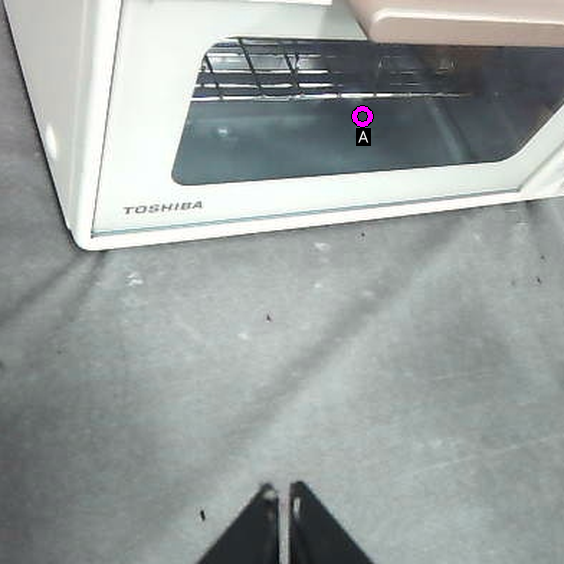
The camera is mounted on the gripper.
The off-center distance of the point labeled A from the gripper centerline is 2 inches right.
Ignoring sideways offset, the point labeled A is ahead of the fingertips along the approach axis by 15 inches.
